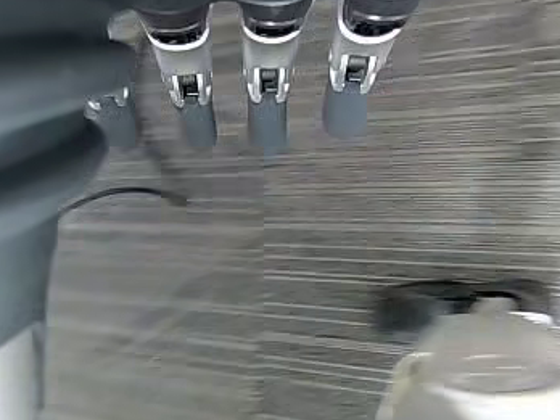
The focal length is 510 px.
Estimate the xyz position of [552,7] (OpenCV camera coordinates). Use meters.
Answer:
(0.272, -0.204, 0.529)

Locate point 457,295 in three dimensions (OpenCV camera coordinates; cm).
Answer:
(20.0, 9.6, 59.5)

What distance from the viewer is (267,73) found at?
15.5 cm

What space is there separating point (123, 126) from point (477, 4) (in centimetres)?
50.9

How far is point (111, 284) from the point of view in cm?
77.4

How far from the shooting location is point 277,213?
662 mm

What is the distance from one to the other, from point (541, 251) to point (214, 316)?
411 mm

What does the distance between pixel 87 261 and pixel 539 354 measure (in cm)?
64.2

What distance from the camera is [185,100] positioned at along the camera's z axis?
15.7 centimetres

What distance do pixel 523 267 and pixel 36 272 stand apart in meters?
0.583

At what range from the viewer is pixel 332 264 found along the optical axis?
64.4 cm

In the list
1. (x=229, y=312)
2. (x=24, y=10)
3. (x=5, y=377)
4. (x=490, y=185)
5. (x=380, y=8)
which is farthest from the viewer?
(x=229, y=312)

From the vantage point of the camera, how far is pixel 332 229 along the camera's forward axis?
63.8cm

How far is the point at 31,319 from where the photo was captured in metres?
0.068

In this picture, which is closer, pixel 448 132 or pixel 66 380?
pixel 448 132

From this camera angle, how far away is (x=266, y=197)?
2.181 ft

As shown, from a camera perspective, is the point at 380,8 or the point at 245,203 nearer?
the point at 380,8

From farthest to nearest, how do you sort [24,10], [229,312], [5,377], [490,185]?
[229,312] > [490,185] > [5,377] > [24,10]

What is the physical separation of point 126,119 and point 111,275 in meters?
0.672

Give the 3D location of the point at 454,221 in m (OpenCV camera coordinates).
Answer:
(0.194, 0.012, 0.586)

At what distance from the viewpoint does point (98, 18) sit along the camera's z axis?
0.176 ft

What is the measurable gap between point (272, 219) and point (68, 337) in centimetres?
42.3

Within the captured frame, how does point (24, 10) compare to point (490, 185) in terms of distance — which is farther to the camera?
point (490, 185)
